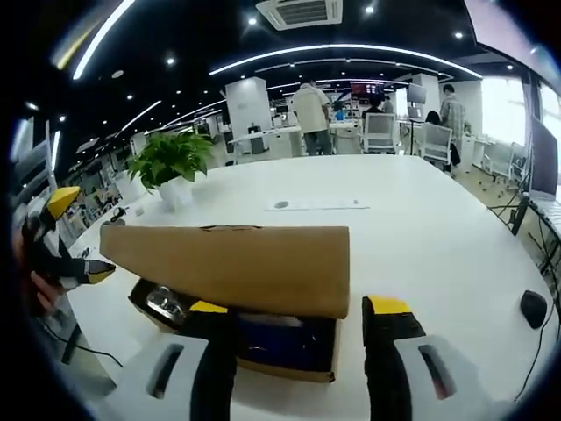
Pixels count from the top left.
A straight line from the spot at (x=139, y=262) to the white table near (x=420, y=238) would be 45 centimeters long.
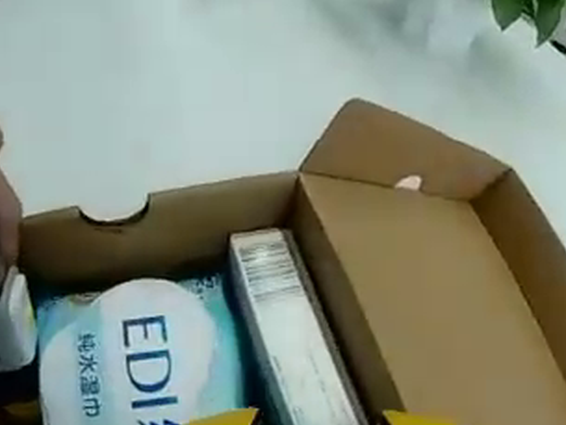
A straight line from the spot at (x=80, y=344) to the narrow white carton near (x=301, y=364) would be 8 centimeters long.
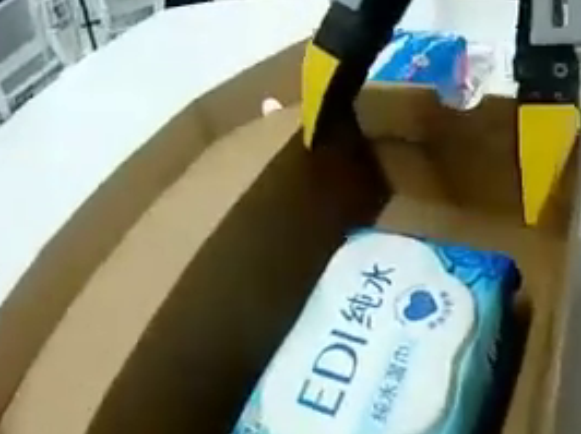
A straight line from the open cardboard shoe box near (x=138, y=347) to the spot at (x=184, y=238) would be 7 centimeters long.
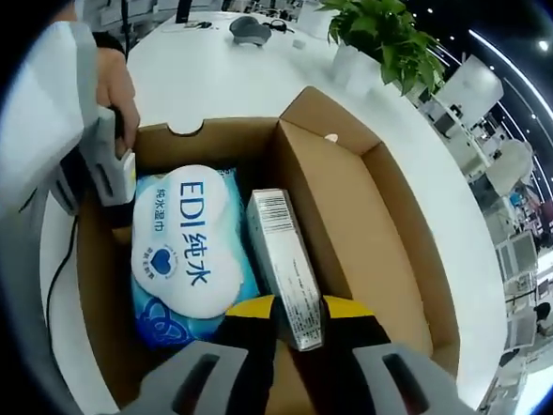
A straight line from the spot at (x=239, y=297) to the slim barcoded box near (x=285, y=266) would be 4 centimeters long.
